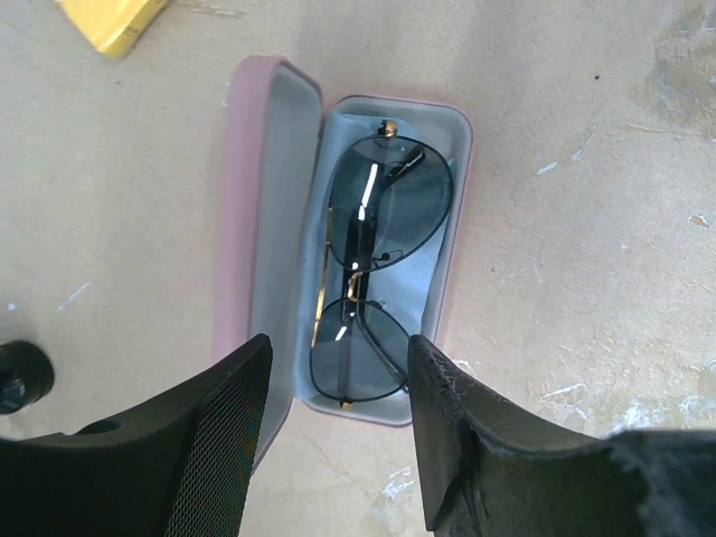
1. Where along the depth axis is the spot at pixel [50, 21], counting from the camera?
Approx. 8.8 inches
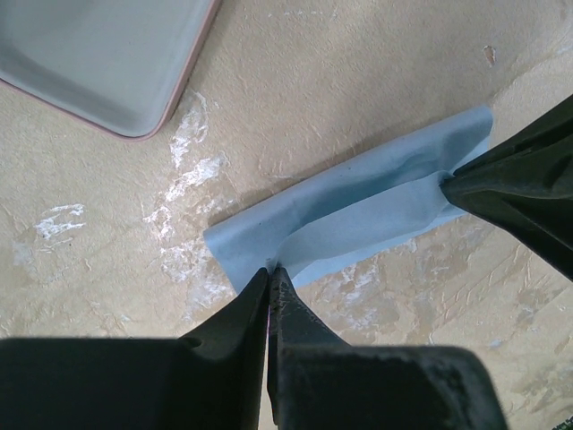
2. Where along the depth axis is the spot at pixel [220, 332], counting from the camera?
Approx. 3.2 inches
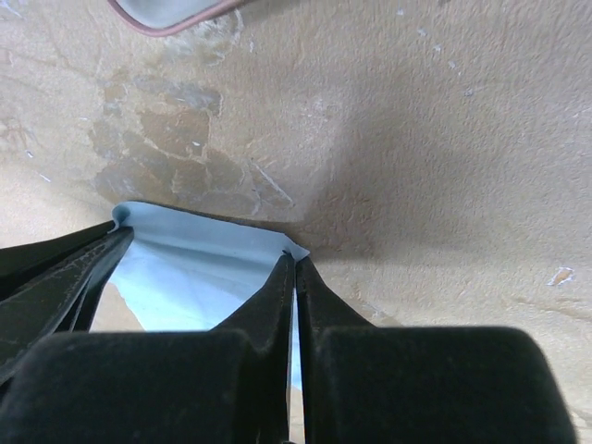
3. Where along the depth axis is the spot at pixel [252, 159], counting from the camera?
Approx. 5.1 inches
